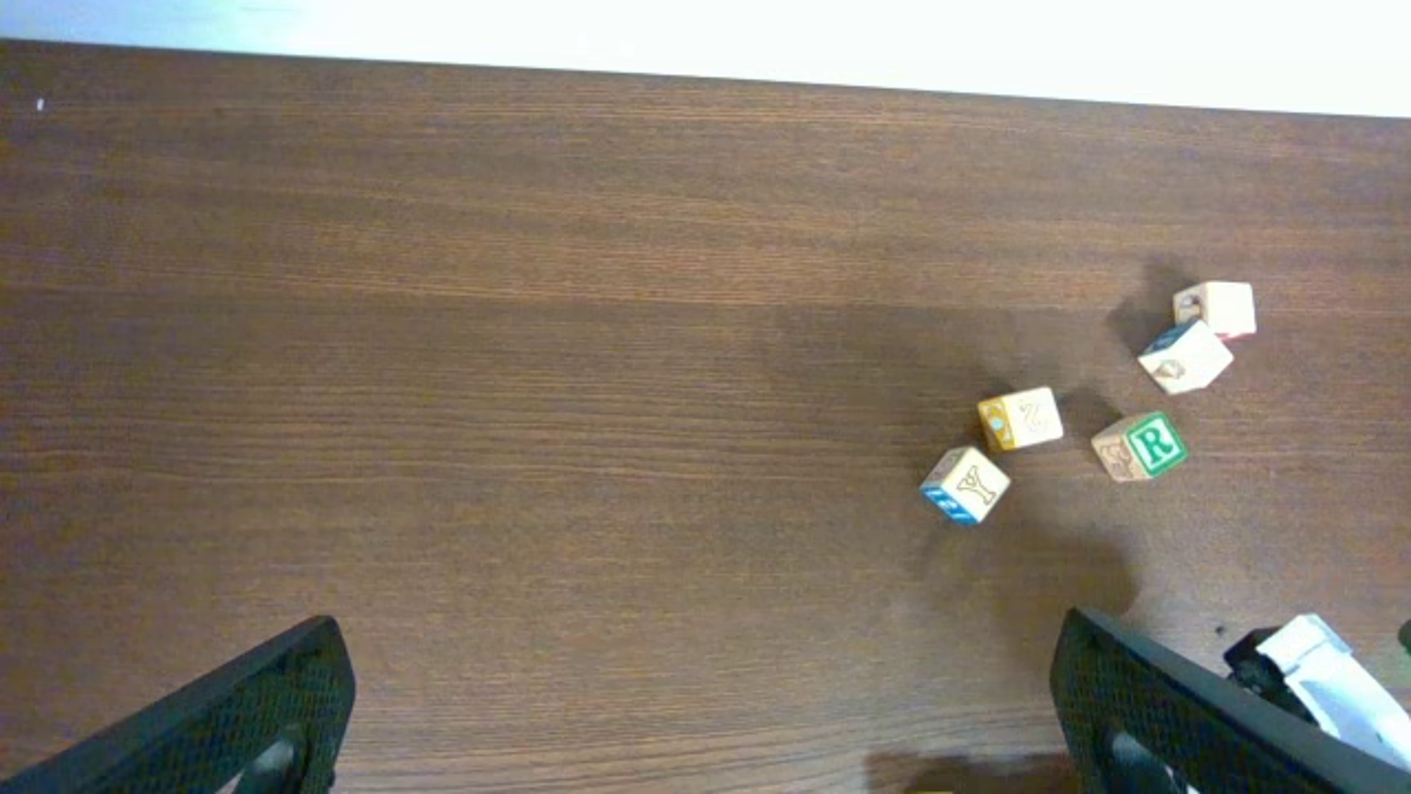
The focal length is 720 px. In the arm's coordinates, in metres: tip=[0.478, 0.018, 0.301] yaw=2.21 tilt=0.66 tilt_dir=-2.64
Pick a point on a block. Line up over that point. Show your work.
Block: pixel (966, 484)
Where the gripper would land: (643, 569)
Gap right in the picture: about 0.176 m
Gap up in the picture: about 0.049 m
Picture right, in the arm's axes = (cos(yaw), sin(yaw)) = (cos(2.21), sin(2.21)) = (-0.597, 0.803)
Picture up, in the arm's axes = (-sin(yaw), cos(yaw)) = (-0.803, -0.597)
Move = gap right * picture right + gap up * picture up = 0.176 * (-0.597, 0.803) + 0.049 * (-0.803, -0.597) = (-0.144, 0.112) m
Target = tip + move = (0.478, 0.018) + (-0.144, 0.112) = (0.334, 0.130) m
Length of the move = sqrt((-0.144)^2 + 0.112^2) = 0.182 m
Lined up already (within 0.02 m)? 0.182 >= 0.02, so no
